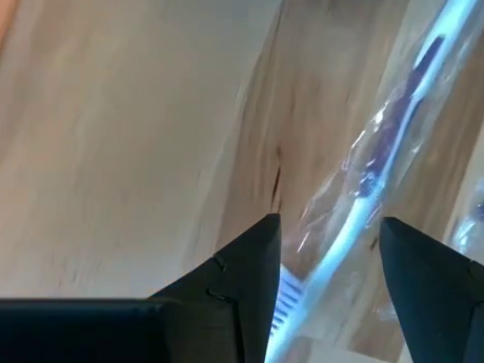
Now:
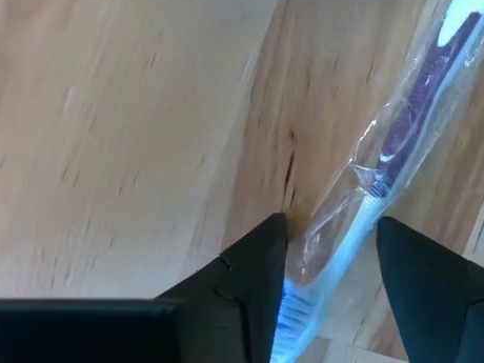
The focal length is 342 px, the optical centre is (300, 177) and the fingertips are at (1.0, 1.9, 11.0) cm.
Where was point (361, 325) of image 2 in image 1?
[342, 325]
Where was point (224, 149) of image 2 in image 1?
[220, 167]
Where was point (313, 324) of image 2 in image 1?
[298, 323]
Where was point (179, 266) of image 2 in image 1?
[177, 271]
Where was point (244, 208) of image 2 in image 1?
[236, 218]
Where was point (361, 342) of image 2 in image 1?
[342, 342]
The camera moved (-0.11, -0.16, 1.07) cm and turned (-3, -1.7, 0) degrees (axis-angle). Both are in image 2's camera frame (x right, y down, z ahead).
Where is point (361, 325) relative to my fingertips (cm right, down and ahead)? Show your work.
In image 1: (342, 325)
Lens distortion: small
Without the rotation = (342, 325) rotated by (3, 1.7, 0) degrees = (351, 305)
Shift in y = 305 - 325 = -20 px
Pixels from centre = 305 - 177 = 128 px
Depth = (focal length * move down - pixels from centre * move ahead) / shift = (342 * (-0.16) - 128 * 1.07) / (-20) = (-54.72 - 136.96) / (-20) = -191.68 / (-20) = 9.6 cm
Right of the camera = (x - centre x) * depth / focal length = (361 - 300) * 9.6 / 342 = 1.7 cm
Down from the camera = (y - centre y) * depth / focal length = (325 - 177) * 9.6 / 342 = 4.2 cm
From the fingertips = (right, down, depth) - fingertips = (1.7, 4.2, 9.6) - (1.0, 1.9, 11.0) = (0.7, 2.3, -1.4) cm
Between the fingers? maybe
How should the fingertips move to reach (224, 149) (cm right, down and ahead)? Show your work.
In image 1: (220, 167)
Lens distortion: small
Without the rotation = (220, 167) rotated by (3, 1.7, 0) degrees = (230, 149)
Shift in x = 230 - 224 = 6 px, too small to triangulate
Depth ≈ 9.2 cm
Right of the camera = (x - centre x) * depth / focal length = (224 - 300) * 9.2 / 342 = -2.0 cm
Down from the camera = (y - centre y) * depth / focal length = (149 - 177) * 9.2 / 342 = -0.8 cm
From the fingertips = (right, down, depth) - fingertips = (-2.0, -0.8, 9.2) - (1.0, 1.9, 11.0) = (-3.0, -2.7, -1.8) cm
Between the fingers? no
